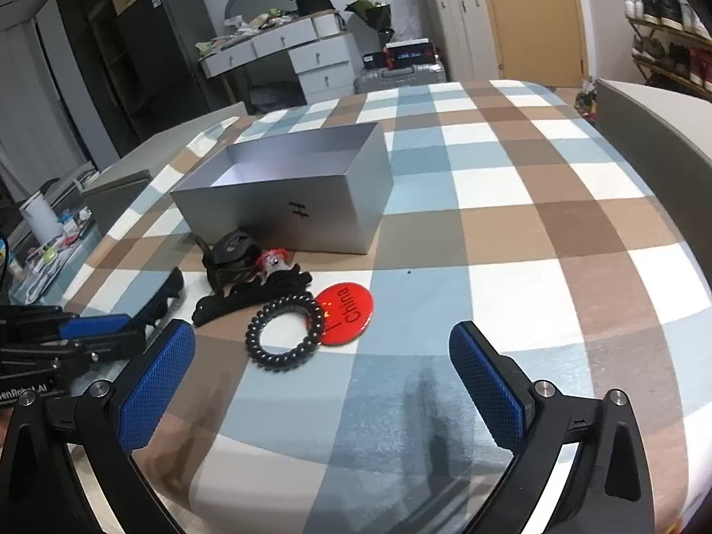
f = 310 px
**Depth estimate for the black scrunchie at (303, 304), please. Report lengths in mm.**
about 186 millimeters

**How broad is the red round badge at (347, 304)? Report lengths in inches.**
about 1.1 inches

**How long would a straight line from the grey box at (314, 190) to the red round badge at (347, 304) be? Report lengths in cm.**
about 7.5 centimeters

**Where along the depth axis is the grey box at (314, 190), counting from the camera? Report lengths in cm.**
about 19.5 centimeters

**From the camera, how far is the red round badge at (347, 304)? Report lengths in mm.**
about 175 millimeters

